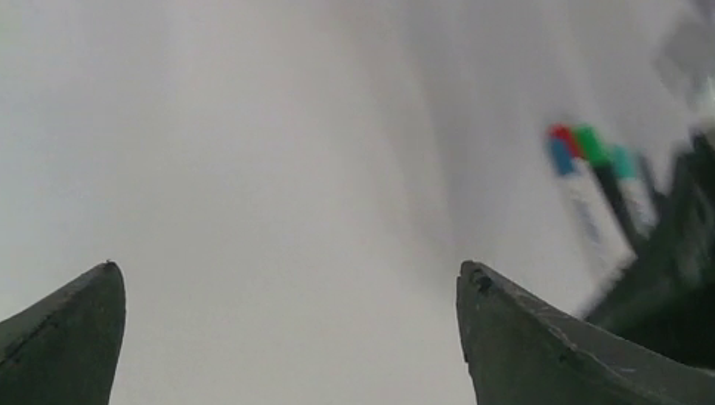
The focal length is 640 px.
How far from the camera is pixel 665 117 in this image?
25.34 inches

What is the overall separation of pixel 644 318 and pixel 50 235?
27.0cm

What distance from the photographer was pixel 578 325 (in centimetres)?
10.8

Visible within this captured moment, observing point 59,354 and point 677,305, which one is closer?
point 59,354

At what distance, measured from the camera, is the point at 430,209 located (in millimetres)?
400

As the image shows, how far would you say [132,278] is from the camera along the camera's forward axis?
271mm

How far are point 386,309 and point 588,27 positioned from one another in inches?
15.59

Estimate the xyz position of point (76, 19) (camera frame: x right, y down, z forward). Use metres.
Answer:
(-0.136, -0.088, 0.294)

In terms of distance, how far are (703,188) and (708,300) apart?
2.01 inches

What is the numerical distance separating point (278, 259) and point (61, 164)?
114 mm

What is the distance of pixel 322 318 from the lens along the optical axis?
1.068ft

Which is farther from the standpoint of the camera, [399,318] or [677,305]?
[399,318]

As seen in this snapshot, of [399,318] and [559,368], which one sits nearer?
[559,368]

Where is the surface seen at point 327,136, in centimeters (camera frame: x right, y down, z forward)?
(-1.8, -3.8, 36.9)

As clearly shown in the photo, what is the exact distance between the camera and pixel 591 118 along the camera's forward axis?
1.831ft

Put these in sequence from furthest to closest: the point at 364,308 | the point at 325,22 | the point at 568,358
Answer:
the point at 325,22 → the point at 364,308 → the point at 568,358

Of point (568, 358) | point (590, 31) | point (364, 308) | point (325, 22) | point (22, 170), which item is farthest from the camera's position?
point (590, 31)

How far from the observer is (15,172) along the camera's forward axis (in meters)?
0.255

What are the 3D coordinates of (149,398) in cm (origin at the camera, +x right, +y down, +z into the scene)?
(-8.7, 8.2, 25.9)

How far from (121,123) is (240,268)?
3.52 inches

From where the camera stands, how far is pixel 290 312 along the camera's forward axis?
314mm

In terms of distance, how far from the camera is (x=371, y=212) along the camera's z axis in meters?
0.369

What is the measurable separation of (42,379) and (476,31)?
0.454m
